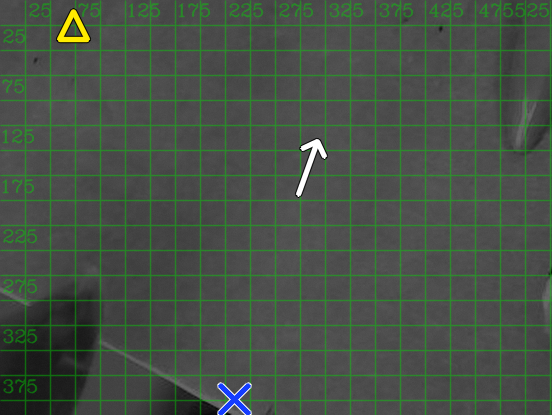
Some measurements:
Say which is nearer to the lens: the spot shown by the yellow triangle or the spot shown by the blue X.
The spot shown by the blue X
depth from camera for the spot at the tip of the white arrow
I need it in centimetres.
39.1 centimeters
